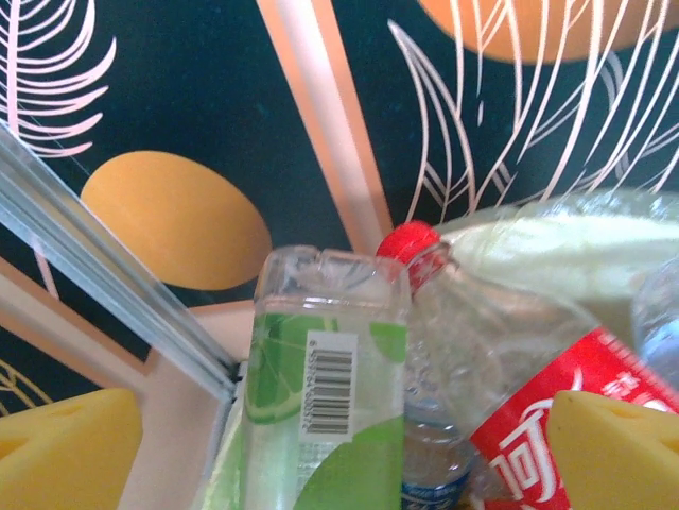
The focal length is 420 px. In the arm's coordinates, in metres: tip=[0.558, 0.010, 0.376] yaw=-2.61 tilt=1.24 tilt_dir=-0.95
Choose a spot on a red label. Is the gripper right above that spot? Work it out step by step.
Red label: at (597, 366)
Going straight down, the gripper lands at: (390, 486)
Error right in the image ≈ 0.069 m
Error up in the image ≈ 0.022 m
Image right, in the arm's axes = (cos(yaw), sin(yaw)) = (cos(-2.61), sin(-2.61)) = (-0.862, -0.507)
Image up, in the arm's axes = (-sin(yaw), cos(yaw)) = (0.507, -0.862)
Move = error right × image right + error up × image up = 0.069 × (-0.862, -0.507) + 0.022 × (0.507, -0.862) = (-0.048, -0.054) m
New position = tip + move = (0.558, 0.010) + (-0.048, -0.054) = (0.510, -0.044) m
Length of the move = √((-0.048)² + (-0.054)²) = 0.072 m
Lined up (within 0.02 m)? 0.072 ≥ 0.02, so no
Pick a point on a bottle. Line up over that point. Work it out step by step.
Bottle: at (505, 347)
Going straight down, the gripper lands at: (390, 486)
Error right in the image ≈ 0.045 m
Error up in the image ≈ 0.036 m
Image right, in the arm's axes = (cos(yaw), sin(yaw)) = (cos(-2.61), sin(-2.61)) = (-0.862, -0.507)
Image up, in the arm's axes = (-sin(yaw), cos(yaw)) = (0.507, -0.862)
Move = error right × image right + error up × image up = 0.045 × (-0.862, -0.507) + 0.036 × (0.507, -0.862) = (-0.021, -0.054) m
New position = tip + move = (0.558, 0.010) + (-0.021, -0.054) = (0.537, -0.044) m
Length of the move = √((-0.021)² + (-0.054)²) = 0.058 m
Lined up before moving (within 0.02 m)? 0.058 ≥ 0.02, so no
